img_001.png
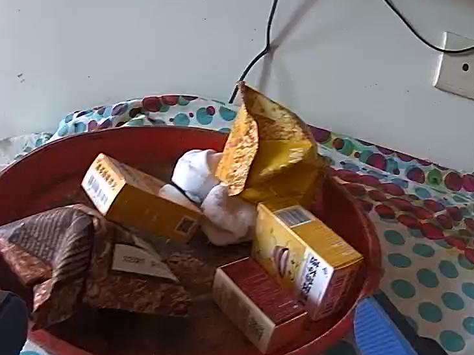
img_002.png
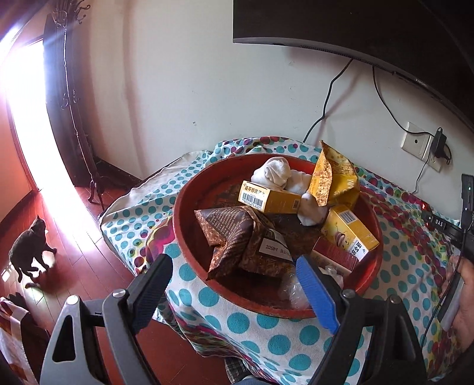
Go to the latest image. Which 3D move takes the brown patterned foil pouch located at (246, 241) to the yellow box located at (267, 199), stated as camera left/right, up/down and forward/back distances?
right by 2.9 centimeters, then up by 4.1 centimeters, then forward by 4.4 centimeters
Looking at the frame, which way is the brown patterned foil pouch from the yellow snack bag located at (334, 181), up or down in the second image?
down
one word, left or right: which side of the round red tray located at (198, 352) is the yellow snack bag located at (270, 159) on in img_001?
right
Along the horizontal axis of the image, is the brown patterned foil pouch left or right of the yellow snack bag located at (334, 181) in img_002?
left
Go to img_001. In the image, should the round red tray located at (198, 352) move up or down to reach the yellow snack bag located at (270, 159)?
up
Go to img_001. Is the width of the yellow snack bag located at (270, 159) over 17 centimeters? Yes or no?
no
